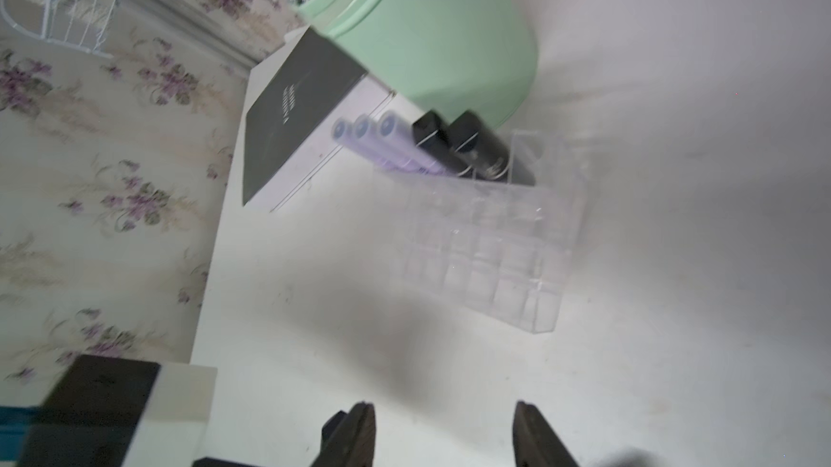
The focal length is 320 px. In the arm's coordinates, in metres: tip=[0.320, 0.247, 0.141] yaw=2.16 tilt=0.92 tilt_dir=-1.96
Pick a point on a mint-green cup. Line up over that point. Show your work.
Mint-green cup: at (423, 16)
Spot straight below the gripper: (570, 373)
Offset right in the image ≈ -0.030 m
Offset up in the image ≈ 0.180 m
Image right, in the arm's axes = (cos(yaw), sin(yaw)) = (cos(2.16), sin(2.16)) = (-0.556, 0.831)
Image up, in the arm's axes = (-sin(yaw), cos(yaw)) = (-0.831, -0.556)
Move = offset right × image right + offset up × image up = -0.030 × (-0.556, 0.831) + 0.180 × (-0.831, -0.556) = (-0.133, -0.125) m
New position = tip + move = (0.320, 0.247) + (-0.133, -0.125) = (0.187, 0.122) m
Length of the move = √((-0.133)² + (-0.125)²) = 0.183 m
Lined up to begin with (within 0.02 m)? 0.183 ≥ 0.02, so no
